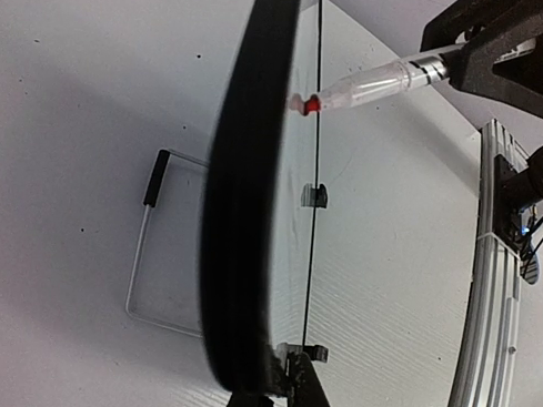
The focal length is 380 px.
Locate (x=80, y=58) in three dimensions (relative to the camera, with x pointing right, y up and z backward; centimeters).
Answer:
(-20.3, 14.9, -34.2)

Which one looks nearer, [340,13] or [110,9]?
[110,9]

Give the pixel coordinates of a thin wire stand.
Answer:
(142,231)

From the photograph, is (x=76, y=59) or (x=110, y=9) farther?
(x=110, y=9)

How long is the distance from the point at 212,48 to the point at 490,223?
0.48 metres

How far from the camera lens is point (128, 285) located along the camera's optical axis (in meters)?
0.28

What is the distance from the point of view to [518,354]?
443 mm

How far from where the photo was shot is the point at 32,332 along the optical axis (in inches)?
9.12

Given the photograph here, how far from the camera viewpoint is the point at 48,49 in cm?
32.8

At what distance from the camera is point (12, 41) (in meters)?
0.31

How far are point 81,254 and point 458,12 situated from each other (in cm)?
29.2

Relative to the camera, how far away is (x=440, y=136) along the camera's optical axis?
23.12 inches

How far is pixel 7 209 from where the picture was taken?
0.842ft

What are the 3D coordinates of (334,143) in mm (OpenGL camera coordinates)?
(78, 73, -456)

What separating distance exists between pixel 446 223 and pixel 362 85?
0.46m

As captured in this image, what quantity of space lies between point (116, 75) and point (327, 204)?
0.26 m

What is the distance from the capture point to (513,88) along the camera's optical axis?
4.41 inches

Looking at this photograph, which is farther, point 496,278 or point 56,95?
point 496,278
